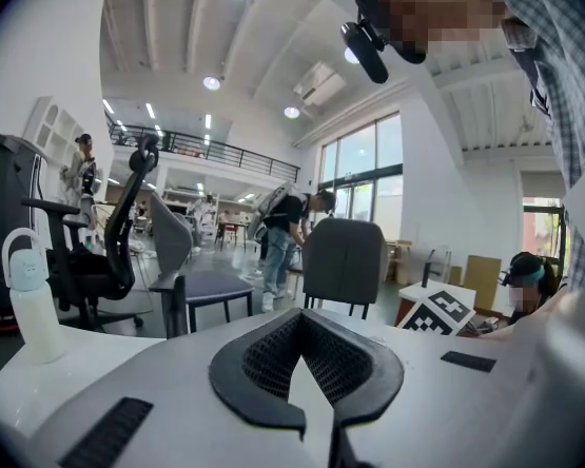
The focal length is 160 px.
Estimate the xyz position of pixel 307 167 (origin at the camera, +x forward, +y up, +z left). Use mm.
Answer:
(5650, 2504, -546)

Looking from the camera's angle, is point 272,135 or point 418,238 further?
point 272,135

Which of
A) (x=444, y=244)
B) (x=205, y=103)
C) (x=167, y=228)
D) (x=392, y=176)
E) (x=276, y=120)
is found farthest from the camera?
(x=276, y=120)

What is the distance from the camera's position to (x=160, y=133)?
12.344ft

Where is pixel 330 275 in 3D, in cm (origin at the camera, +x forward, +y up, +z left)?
(74.4, -20.2, -18.2)

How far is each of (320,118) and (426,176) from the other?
13.006 ft

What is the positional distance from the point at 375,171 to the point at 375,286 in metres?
3.965

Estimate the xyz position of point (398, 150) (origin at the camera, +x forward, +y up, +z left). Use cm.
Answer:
(318.9, 205.6, -260.6)

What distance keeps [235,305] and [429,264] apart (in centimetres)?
160.9

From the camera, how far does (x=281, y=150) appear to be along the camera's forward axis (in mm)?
5592

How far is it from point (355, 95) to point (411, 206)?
3.521 metres

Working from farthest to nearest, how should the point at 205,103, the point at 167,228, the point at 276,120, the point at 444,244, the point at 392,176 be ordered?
1. the point at 276,120
2. the point at 205,103
3. the point at 392,176
4. the point at 444,244
5. the point at 167,228

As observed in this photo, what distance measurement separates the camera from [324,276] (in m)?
0.753

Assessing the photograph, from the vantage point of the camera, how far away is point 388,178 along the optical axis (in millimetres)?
3478

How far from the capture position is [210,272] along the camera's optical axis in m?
0.842

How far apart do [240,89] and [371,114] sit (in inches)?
171.75

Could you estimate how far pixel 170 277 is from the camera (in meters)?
0.193

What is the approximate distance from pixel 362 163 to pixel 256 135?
369.5cm

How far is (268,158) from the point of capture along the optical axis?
17.617 feet

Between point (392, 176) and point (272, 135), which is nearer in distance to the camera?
point (392, 176)

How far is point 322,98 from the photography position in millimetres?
3892

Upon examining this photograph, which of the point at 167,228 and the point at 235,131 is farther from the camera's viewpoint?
the point at 235,131

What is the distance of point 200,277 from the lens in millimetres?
732
